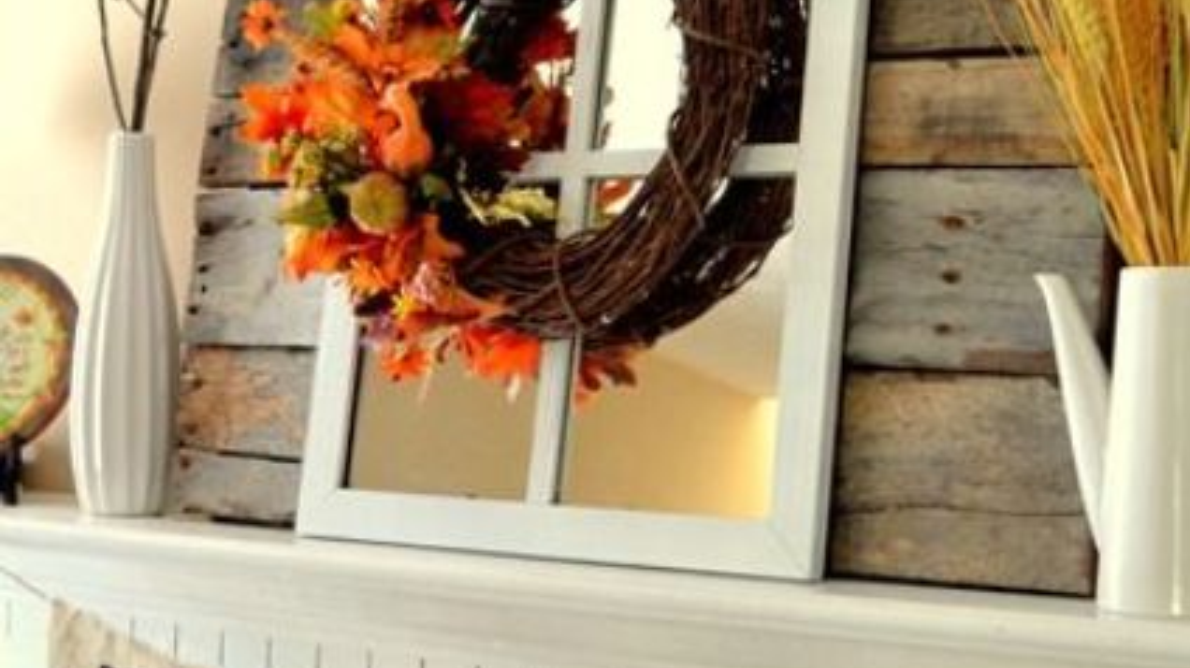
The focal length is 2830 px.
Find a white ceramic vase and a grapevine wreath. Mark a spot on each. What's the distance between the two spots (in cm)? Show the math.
White ceramic vase: at (124, 346), depth ≈ 237.0 cm
Grapevine wreath: at (498, 99), depth ≈ 222.0 cm
Offset in the image plane ≈ 37.8 cm
Depth offset = 237.0 - 222.0 = 15.0 cm
Distance = √(offset in the image plane² + depth offset²) = √(37.8² + 15.0²) = 40.7 cm
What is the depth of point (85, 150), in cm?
261.8
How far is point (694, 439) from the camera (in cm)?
213.6
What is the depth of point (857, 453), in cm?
210.0
